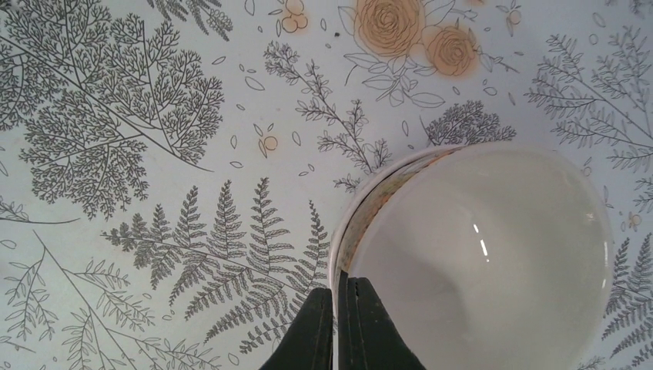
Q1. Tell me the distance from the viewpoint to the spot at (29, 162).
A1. 6.4 in

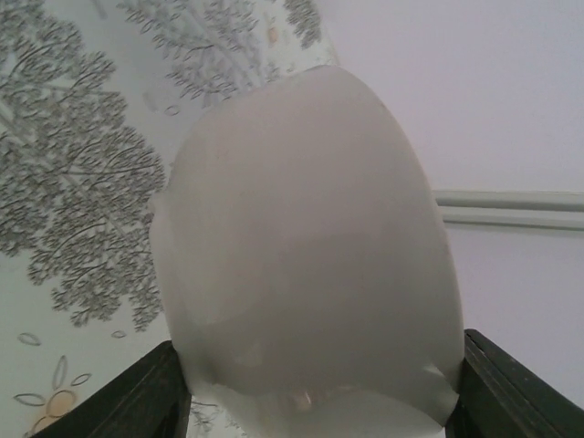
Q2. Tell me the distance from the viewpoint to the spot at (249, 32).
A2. 8.5 in

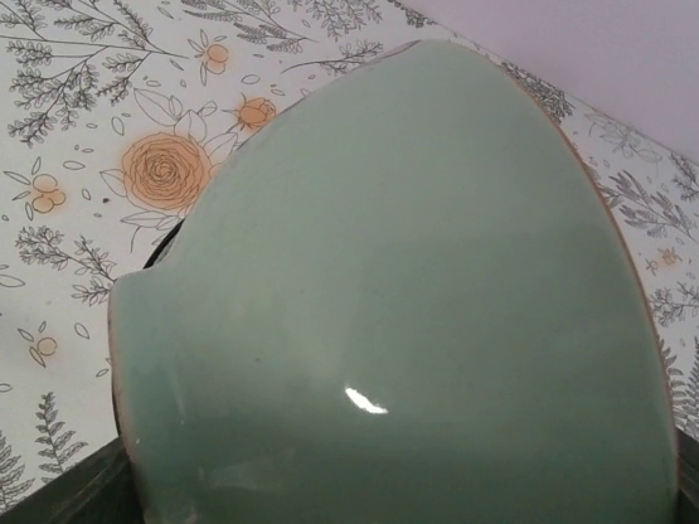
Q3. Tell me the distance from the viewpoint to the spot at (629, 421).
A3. 2.7 in

